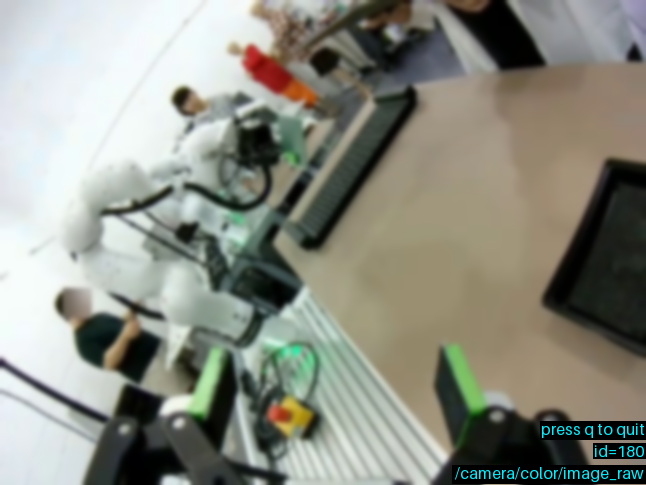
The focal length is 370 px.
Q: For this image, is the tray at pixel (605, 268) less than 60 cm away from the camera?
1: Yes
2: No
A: 1
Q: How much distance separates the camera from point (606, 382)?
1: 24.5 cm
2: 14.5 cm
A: 1
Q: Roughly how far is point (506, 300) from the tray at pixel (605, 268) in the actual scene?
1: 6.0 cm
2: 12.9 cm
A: 2
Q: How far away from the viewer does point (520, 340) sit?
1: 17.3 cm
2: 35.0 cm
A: 2
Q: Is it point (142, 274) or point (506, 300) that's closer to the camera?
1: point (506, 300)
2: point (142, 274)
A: 1
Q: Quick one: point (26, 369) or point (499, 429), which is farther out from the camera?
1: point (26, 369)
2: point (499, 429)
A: 1
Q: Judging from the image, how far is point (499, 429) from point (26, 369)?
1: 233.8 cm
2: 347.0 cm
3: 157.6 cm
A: 2
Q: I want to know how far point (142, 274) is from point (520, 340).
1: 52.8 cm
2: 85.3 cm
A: 2
